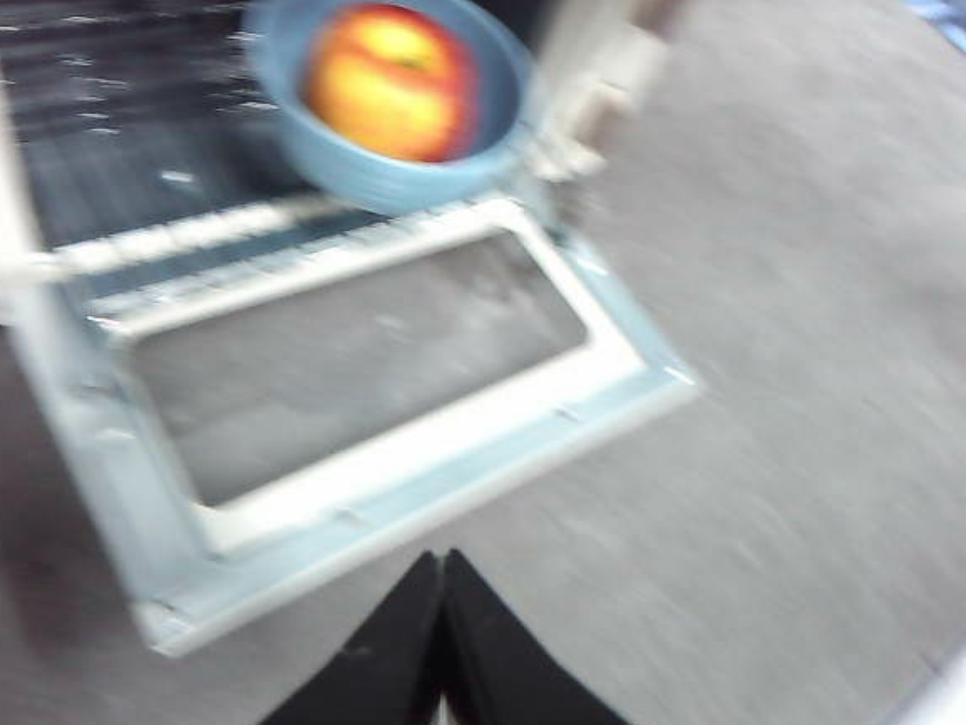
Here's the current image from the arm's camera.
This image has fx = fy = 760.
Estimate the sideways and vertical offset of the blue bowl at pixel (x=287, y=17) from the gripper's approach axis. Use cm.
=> You'd move 7.2cm left and 10.7cm up.
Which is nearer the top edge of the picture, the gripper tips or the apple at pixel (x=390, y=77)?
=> The apple at pixel (x=390, y=77) is nearer the top of the picture than the gripper tips.
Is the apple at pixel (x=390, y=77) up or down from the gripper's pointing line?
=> The gripper should go up.
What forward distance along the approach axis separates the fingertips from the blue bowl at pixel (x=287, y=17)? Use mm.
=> 280mm along the approach axis.
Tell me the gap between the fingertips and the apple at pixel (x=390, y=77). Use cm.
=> Approximately 28.9cm.
